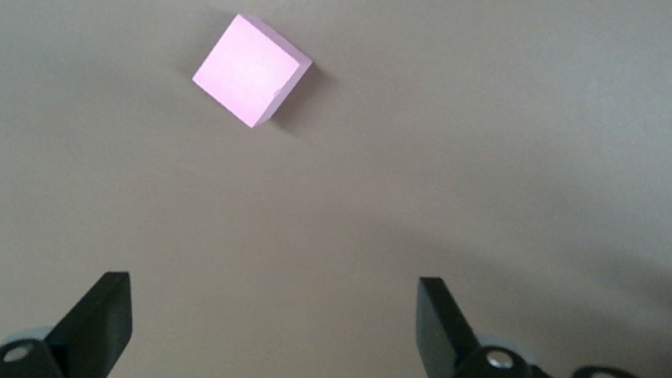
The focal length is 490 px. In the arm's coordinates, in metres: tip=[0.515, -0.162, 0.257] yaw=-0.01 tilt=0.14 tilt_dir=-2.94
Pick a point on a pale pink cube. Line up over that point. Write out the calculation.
Pale pink cube: pixel (253, 68)
Going straight down, the gripper lands at: (336, 152)
Error right in the image ≈ -0.057 m
Error up in the image ≈ 0.074 m
Image right, in the arm's axes = (cos(yaw), sin(yaw)) = (cos(-0.01), sin(-0.01)) = (1.000, -0.010)
Image up, in the arm's axes = (-sin(yaw), cos(yaw)) = (0.010, 1.000)
Move = error right × image right + error up × image up = -0.057 × (1.000, -0.010) + 0.074 × (0.010, 1.000) = (-0.056, 0.075) m
Goal = tip + move = (0.515, -0.162) + (-0.056, 0.075) = (0.459, -0.087) m
Length of the move = √((-0.056)² + 0.075²) = 0.094 m
Lined up to begin with (within 0.02 m)? 0.094 ≥ 0.02, so no
